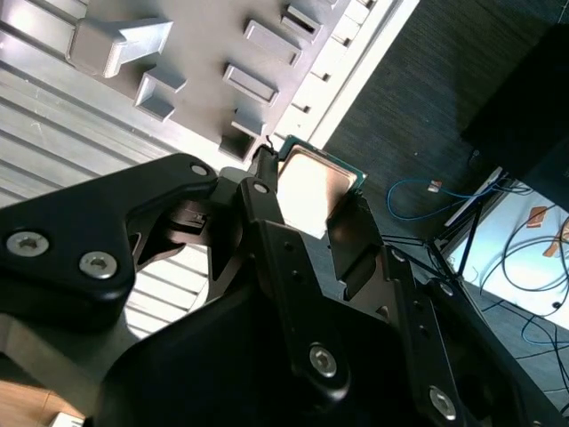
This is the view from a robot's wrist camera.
I'd like the distance from the camera to the spot at pixel (454, 226). I need it in m. Answer: Estimated at 1.32 m.
Let me know the depth of the cpu seen at (311, 182). I need it in m. Answer: The depth is 0.15 m.
Compute the depth difference, the spot at pixel (429, 194) minus the spot at pixel (429, 288). I need it in m. Answer: 1.30 m farther.
Distance of the spot at pixel (509, 348) from the lens? I need it in m. Answer: 1.92 m or so.
What's the depth of the spot at pixel (104, 213) in this frame? I need it in m. Answer: 0.08 m.
Does the spot at pixel (380, 169) fall at a range of less than 0.76 m from the camera? Answer: Nope
What's the straight distance from the cpu seen at (311, 182) over to the spot at pixel (429, 194)? I need it in m. Answer: The distance is about 1.40 m.
Taking depth into account, what's the distance between the spot at pixel (380, 169) and the spot at pixel (415, 245)? I need it in m. Answer: About 0.37 m apart.
